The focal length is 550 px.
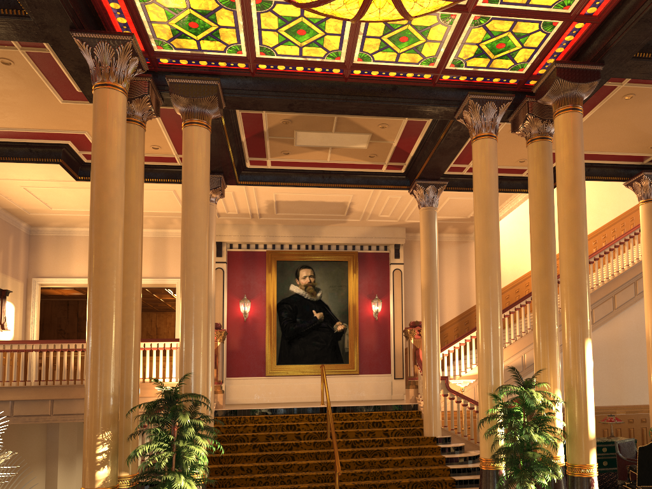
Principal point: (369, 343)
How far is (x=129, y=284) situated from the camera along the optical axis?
22.6ft

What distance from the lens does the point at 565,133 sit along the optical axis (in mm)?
7017

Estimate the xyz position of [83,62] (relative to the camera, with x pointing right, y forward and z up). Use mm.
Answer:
(-3483, 6653, 3378)

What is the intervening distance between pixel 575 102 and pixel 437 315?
4665 millimetres

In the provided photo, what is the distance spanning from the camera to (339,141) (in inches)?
380

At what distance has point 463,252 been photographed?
16.3m

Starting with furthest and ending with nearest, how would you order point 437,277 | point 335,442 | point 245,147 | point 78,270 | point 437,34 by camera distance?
point 78,270
point 437,277
point 245,147
point 335,442
point 437,34

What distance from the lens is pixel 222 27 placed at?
651 centimetres

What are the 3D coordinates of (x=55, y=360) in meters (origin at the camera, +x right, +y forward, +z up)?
(-9.40, 16.59, -0.53)

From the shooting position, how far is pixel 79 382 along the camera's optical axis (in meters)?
10.9

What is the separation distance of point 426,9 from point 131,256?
443 cm

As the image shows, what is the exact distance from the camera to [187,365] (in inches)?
271

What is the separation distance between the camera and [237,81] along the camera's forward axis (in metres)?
7.47

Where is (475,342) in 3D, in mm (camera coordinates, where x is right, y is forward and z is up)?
(3101, 16143, 8)

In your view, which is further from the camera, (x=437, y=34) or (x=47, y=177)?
(x=47, y=177)

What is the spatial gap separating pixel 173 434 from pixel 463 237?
1197 centimetres

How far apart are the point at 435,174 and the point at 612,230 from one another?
906cm

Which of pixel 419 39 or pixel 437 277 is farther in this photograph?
pixel 437 277

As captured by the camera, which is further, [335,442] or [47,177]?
[47,177]

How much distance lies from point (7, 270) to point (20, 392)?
4.41 metres

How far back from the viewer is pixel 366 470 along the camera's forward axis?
9.50m

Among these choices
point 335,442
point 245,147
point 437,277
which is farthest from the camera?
point 437,277

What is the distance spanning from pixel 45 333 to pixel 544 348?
1512cm
